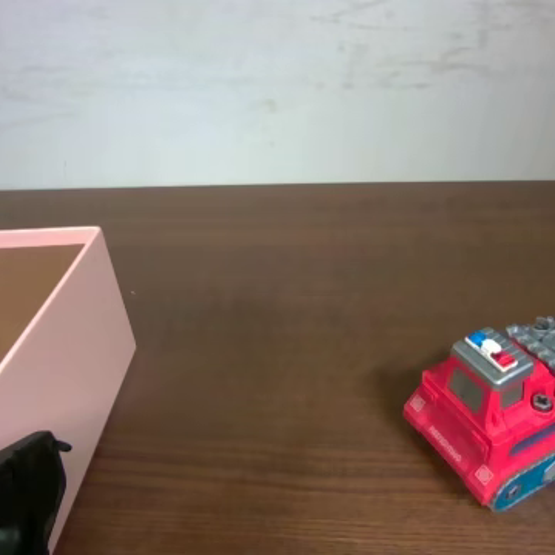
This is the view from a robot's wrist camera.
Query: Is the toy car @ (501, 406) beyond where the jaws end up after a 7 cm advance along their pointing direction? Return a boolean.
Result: True
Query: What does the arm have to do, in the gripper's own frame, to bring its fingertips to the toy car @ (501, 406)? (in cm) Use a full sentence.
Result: In the end effector's own frame, reaching the toy car @ (501, 406) takes a move of 9.3 cm right, 8.3 cm down and 11.8 cm forward.
